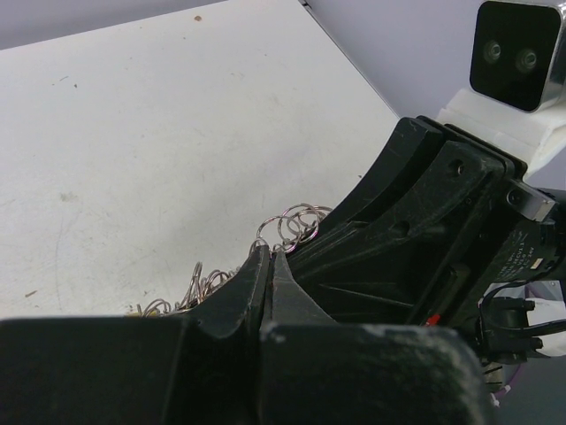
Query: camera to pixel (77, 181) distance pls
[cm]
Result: 47.5 cm
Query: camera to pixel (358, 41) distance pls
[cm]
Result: 79.2 cm
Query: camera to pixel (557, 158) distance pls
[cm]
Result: 60.7 cm
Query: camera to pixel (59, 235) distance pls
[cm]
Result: 44.2 cm
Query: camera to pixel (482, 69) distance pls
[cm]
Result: 15.6 cm
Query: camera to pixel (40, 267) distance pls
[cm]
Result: 42.1 cm
